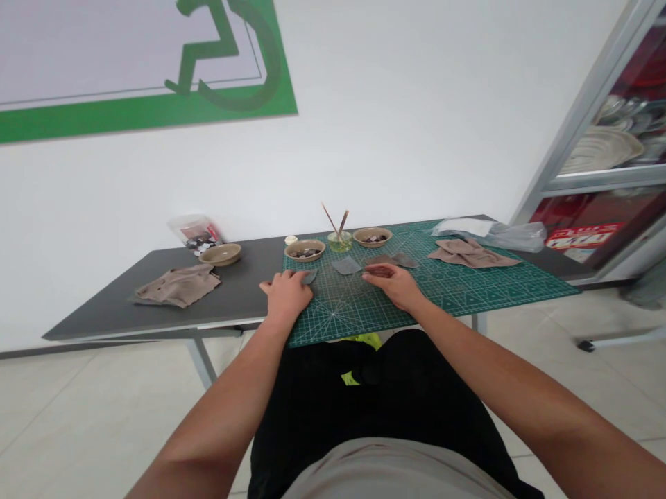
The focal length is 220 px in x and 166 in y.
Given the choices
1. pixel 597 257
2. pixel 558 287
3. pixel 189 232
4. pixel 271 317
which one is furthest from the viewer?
pixel 597 257

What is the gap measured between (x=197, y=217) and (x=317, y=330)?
0.578m

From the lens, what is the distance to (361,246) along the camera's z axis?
2.120ft

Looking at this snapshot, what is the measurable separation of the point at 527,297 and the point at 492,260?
133 mm

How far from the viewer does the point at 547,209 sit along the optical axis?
1227 millimetres

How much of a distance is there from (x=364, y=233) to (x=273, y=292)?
1.167 ft

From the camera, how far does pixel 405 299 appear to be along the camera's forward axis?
39.1 cm

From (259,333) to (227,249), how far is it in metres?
0.387

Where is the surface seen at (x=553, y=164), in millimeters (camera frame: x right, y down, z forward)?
(656, -337, 624)

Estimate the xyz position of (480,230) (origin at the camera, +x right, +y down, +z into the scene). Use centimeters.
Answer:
(41.9, -7.1, 60.1)

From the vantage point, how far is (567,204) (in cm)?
138.2

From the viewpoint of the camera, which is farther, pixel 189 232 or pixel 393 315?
pixel 189 232

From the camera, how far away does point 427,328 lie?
364 mm

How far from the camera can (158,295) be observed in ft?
1.709

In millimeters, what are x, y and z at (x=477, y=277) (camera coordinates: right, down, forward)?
(324, 85, 475)

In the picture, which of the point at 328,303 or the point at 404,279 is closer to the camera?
the point at 404,279

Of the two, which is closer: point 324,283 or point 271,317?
point 271,317

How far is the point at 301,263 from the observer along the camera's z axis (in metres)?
0.598

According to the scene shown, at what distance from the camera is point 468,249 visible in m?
0.529

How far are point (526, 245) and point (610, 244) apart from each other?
4.420 ft

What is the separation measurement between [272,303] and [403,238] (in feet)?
1.497

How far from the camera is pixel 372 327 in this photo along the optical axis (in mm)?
403

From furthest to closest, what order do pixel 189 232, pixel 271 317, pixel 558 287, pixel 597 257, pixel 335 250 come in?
pixel 597 257, pixel 189 232, pixel 335 250, pixel 558 287, pixel 271 317
